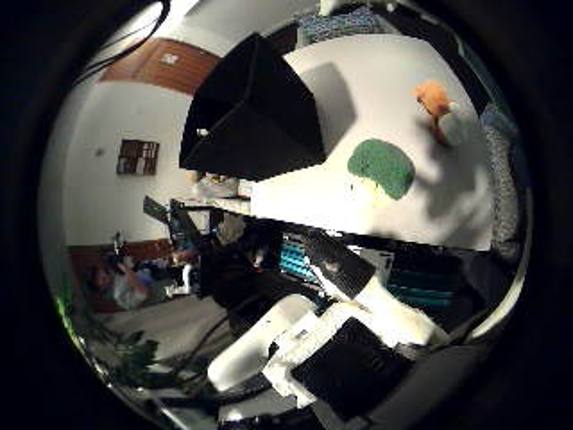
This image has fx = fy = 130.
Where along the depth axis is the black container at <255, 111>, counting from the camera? 0.146 m.
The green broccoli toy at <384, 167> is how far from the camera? 0.200 m.
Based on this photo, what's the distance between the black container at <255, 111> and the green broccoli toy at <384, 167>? 0.228 m.
